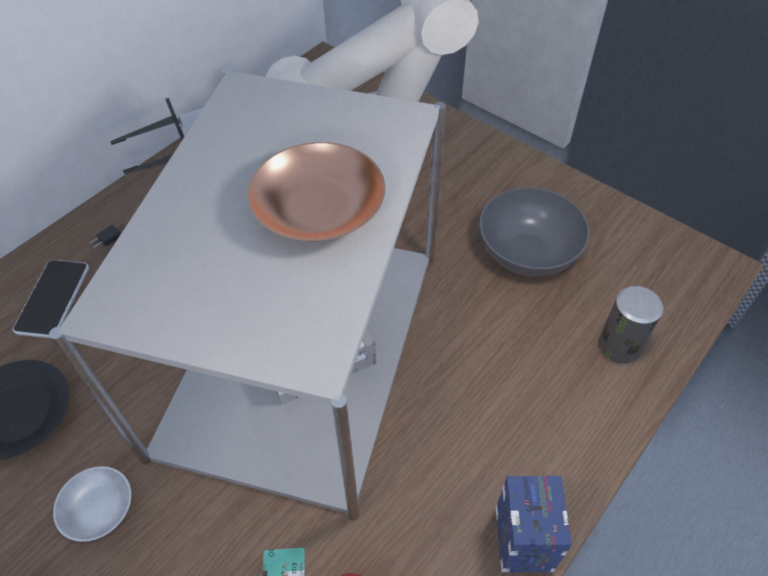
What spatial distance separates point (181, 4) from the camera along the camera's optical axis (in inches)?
49.02

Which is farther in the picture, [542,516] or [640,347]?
[640,347]

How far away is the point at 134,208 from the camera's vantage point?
1.293 m

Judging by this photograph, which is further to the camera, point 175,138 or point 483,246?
point 175,138

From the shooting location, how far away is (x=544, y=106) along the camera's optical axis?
2282 mm

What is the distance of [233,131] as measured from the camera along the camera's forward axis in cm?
91.9

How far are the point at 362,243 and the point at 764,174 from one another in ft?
6.440

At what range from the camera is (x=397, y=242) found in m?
1.237

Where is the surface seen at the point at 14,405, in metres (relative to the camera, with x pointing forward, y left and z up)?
(1.048, 0.555, -0.176)

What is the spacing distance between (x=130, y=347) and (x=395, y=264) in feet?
1.832

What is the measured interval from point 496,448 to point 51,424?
64.8 centimetres

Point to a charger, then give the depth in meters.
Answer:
(106, 236), 1.231 meters

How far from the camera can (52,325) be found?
1129mm

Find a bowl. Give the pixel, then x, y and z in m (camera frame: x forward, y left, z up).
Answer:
(91,504), at (0.956, 0.401, -0.297)

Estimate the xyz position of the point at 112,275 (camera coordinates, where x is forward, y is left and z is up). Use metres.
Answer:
(0.777, 0.303, 0.014)

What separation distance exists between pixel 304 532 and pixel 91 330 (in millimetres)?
402

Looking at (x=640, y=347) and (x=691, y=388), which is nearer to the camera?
(x=640, y=347)

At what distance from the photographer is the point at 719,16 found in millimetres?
2809

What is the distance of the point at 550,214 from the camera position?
4.058 feet
